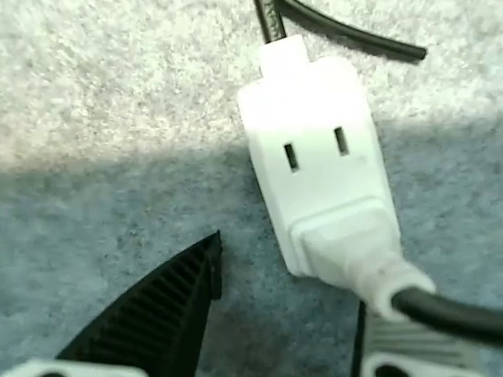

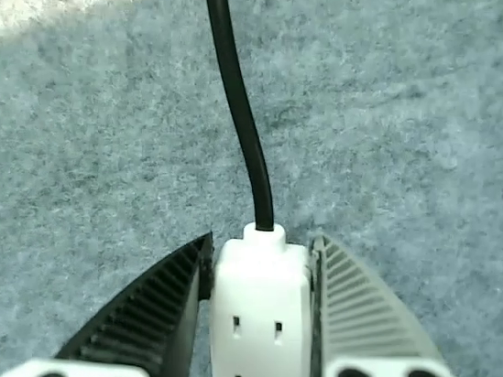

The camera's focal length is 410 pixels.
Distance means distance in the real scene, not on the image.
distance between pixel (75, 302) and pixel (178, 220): 48 millimeters.
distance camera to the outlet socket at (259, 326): 117 millimeters.
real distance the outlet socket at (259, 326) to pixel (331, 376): 45 millimeters.
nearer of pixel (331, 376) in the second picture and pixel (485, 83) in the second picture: Pixel (331, 376) in the second picture.
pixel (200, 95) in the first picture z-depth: 110 millimeters.
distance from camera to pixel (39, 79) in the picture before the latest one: 108 millimeters.
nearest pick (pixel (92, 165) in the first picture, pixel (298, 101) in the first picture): Pixel (298, 101) in the first picture.
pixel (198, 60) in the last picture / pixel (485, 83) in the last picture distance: 92 millimeters.
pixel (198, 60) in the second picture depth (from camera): 130 millimeters.
